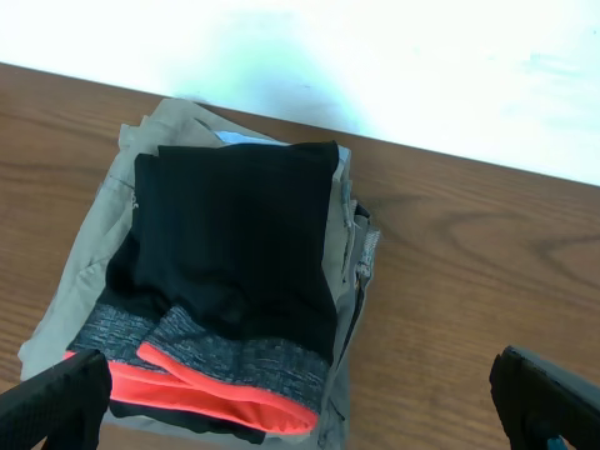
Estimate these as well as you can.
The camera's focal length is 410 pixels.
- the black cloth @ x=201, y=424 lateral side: Left.
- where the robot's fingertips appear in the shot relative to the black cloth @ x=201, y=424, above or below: Above.
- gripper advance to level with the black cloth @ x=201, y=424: 13.4 cm.
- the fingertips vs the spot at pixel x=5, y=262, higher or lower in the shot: Lower.
